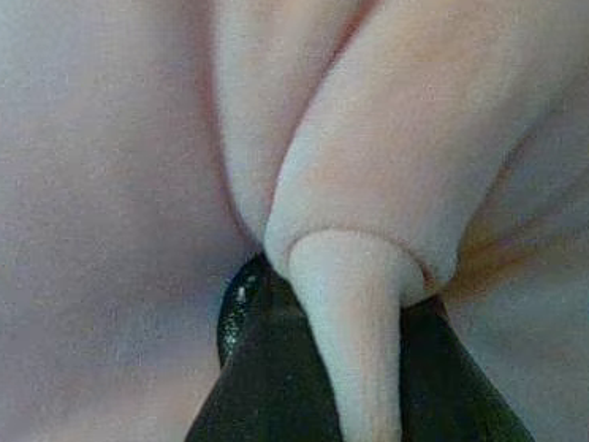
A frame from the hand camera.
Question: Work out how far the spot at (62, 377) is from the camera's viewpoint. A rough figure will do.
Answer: Around 4 in

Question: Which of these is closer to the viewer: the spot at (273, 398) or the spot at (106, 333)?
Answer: The spot at (273, 398)

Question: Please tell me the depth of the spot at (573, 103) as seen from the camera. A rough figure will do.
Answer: Around 3 in

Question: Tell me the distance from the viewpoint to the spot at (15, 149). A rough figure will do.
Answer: Around 3 in

